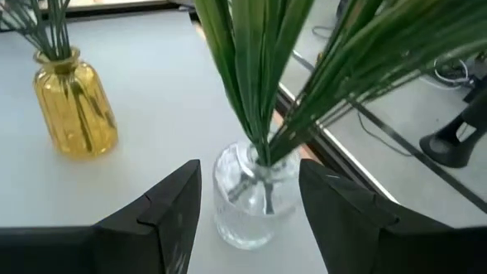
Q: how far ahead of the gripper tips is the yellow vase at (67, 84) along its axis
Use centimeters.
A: 14.3 cm
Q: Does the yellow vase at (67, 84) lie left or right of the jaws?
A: Left
